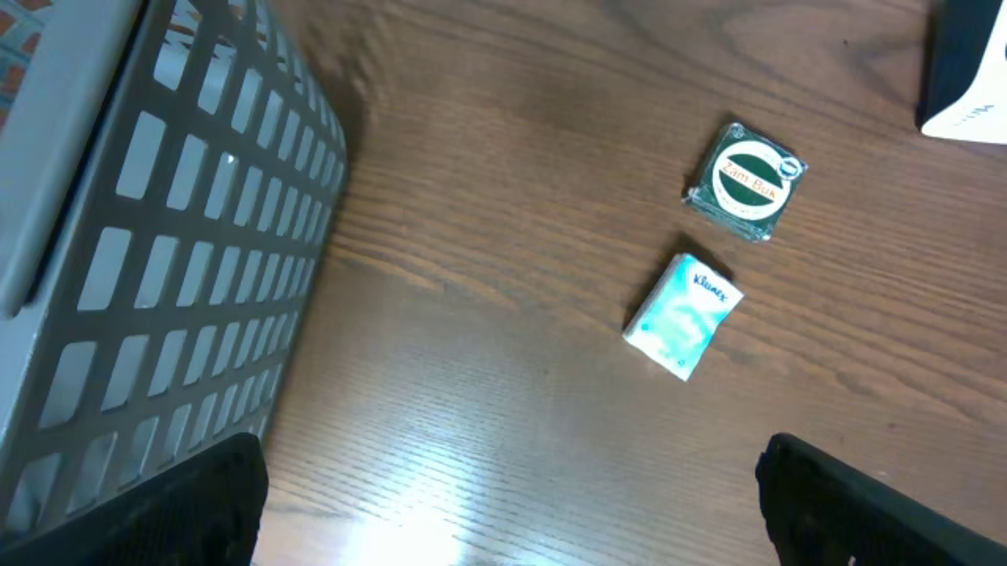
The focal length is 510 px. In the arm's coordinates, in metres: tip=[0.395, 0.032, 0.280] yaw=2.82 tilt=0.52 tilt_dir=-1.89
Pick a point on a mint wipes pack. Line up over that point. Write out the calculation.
Mint wipes pack: at (694, 297)
Going straight down, the gripper lands at: (506, 354)
Gap right in the picture ≈ 0.128 m
Gap up in the picture ≈ 0.043 m
Picture right, in the arm's axes = (cos(yaw), sin(yaw)) = (cos(2.82), sin(2.82)) = (-0.949, 0.316)
Picture up, in the arm's axes = (-sin(yaw), cos(yaw)) = (-0.316, -0.949)
Move = gap right × picture right + gap up × picture up = 0.128 × (-0.949, 0.316) + 0.043 × (-0.316, -0.949) = (-0.135, 0.000) m
Target = tip + move = (0.395, 0.032) + (-0.135, 0.000) = (0.260, 0.032) m
Length of the move = √((-0.135)² + 0.000²) = 0.135 m
Lined up to begin with (within 0.02 m)? 0.135 ≥ 0.02, so no
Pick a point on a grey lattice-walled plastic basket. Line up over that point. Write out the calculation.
Grey lattice-walled plastic basket: at (173, 147)
Going straight down, the gripper lands at: (506, 354)
Gap right in the picture ≈ -0.112 m
Gap up in the picture ≈ 0.083 m
Picture right, in the arm's axes = (cos(yaw), sin(yaw)) = (cos(2.82), sin(2.82)) = (-0.949, 0.316)
Picture up, in the arm's axes = (-sin(yaw), cos(yaw)) = (-0.316, -0.949)
Move = gap right × picture right + gap up × picture up = -0.112 × (-0.949, 0.316) + 0.083 × (-0.316, -0.949) = (0.080, -0.114) m
Target = tip + move = (0.395, 0.032) + (0.080, -0.114) = (0.475, -0.082) m
Length of the move = √(0.080² + (-0.114)²) = 0.139 m
Lined up to begin with (within 0.02 m)? 0.139 ≥ 0.02, so no
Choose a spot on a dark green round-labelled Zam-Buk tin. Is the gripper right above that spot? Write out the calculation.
Dark green round-labelled Zam-Buk tin: at (752, 172)
Going straight down, the gripper lands at: (506, 354)
Gap right in the picture ≈ 0.172 m
Gap up in the picture ≈ 0.132 m
Picture right, in the arm's axes = (cos(yaw), sin(yaw)) = (cos(2.82), sin(2.82)) = (-0.949, 0.316)
Picture up, in the arm's axes = (-sin(yaw), cos(yaw)) = (-0.316, -0.949)
Move = gap right × picture right + gap up × picture up = 0.172 × (-0.949, 0.316) + 0.132 × (-0.316, -0.949) = (-0.205, -0.071) m
Target = tip + move = (0.395, 0.032) + (-0.205, -0.071) = (0.190, -0.039) m
Length of the move = √((-0.205)² + (-0.071)²) = 0.217 m
Lined up (within 0.02 m)? 0.217 ≥ 0.02, so no
